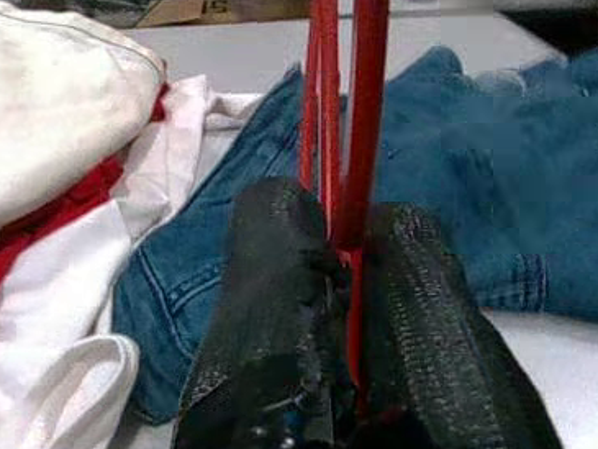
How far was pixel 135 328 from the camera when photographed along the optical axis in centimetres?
27.1

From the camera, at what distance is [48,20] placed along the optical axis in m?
0.430

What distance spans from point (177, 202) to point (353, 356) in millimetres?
337

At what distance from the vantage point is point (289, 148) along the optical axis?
42.9 centimetres

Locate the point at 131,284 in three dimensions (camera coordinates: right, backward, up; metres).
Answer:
(-0.074, -0.291, -0.026)

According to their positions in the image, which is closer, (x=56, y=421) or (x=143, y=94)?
(x=56, y=421)

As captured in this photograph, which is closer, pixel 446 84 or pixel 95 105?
pixel 95 105

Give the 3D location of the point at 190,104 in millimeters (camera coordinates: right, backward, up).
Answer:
(-85, -500, 92)

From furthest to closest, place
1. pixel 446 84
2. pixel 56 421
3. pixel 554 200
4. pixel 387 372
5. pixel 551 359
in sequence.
pixel 446 84
pixel 554 200
pixel 551 359
pixel 56 421
pixel 387 372

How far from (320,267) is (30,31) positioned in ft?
1.333

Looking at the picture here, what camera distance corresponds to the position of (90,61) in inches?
16.12

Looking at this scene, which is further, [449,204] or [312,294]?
[449,204]

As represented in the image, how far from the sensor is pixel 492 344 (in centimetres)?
6.6

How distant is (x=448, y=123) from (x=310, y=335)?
1.188 feet

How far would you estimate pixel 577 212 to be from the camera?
0.363 metres

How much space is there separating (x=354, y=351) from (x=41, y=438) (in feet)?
0.615

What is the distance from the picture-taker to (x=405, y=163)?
36.5 cm

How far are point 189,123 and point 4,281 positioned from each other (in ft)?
0.730

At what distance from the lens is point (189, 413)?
0.062 m

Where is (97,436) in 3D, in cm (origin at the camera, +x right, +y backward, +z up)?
(-7.1, -23.4, -7.4)

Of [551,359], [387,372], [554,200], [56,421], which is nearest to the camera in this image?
[387,372]

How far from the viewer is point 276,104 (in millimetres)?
440

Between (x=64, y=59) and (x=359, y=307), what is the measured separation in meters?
0.371
